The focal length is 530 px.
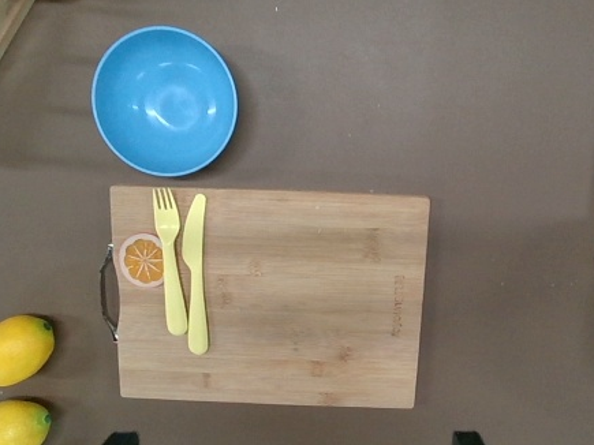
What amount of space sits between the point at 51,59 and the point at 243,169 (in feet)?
0.727

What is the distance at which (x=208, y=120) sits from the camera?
1.770 feet

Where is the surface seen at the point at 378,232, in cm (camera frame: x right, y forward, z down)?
(8.5, 54.5, 1.1)

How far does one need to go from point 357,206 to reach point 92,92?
294 mm

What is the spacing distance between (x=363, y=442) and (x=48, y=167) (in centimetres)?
45.9

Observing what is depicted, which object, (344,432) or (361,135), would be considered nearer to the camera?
(361,135)

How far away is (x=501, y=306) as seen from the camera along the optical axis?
1.836 feet

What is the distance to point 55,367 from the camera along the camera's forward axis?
606 mm

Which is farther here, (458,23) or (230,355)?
(230,355)

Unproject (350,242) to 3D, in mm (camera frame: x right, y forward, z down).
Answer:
(56, 548, 21)

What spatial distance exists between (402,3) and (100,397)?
21.10 inches

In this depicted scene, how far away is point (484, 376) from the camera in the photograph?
573mm

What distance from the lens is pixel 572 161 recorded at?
0.531 metres

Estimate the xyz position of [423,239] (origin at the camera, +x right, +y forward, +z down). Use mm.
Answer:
(132, 543, 18)

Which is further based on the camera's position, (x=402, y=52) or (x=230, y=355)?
(x=230, y=355)

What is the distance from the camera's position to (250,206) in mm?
550

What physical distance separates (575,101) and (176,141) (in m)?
0.405

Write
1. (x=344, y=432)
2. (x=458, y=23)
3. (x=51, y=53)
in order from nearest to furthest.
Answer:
(x=458, y=23)
(x=51, y=53)
(x=344, y=432)

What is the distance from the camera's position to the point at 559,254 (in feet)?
1.794

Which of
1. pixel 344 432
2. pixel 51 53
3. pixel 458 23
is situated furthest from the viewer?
pixel 344 432

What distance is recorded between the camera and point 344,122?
54.2 cm

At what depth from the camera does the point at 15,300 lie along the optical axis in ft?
1.959

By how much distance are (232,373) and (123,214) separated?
0.206 metres
